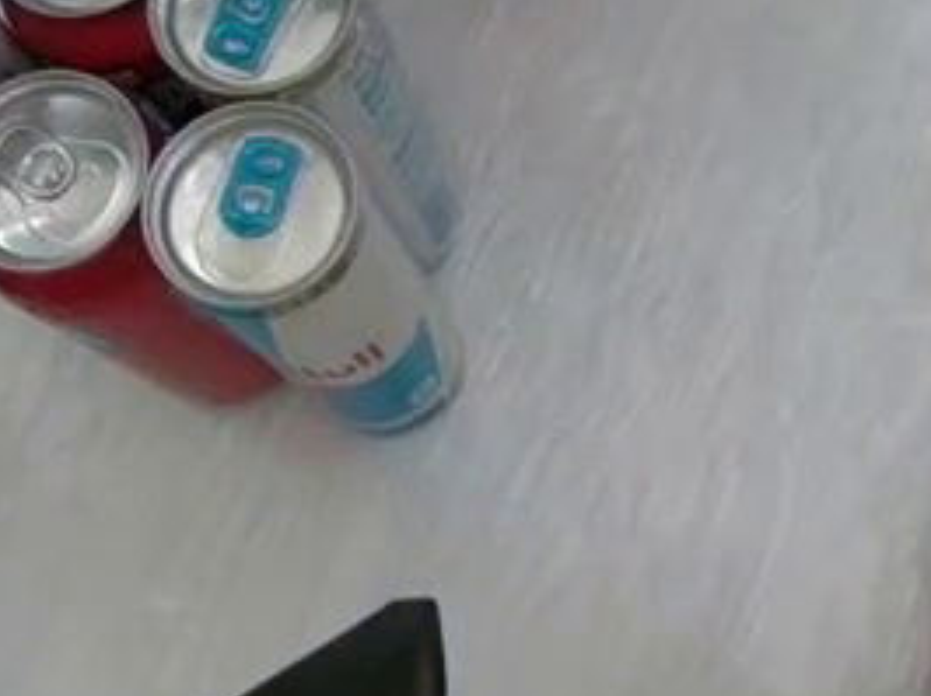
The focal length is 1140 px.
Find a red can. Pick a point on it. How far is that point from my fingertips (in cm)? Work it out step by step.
Where the fingertips would meet: pixel (735, 670), depth ≈ 10.9 cm
Red can: pixel (43, 180), depth ≈ 28.2 cm
Ahead = object depth − fingertip depth = 28.2 − 10.9 = 17.3 cm
Right of the fingertips ≈ -15.6 cm
Down from the fingertips ≈ -9.3 cm
Distance = √(ahead² + right² + down²) = √(17.3² + (-15.6)² + (-9.3)²) = 25.1 cm
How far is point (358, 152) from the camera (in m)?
0.301
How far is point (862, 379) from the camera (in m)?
0.391
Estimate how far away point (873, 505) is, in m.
0.382
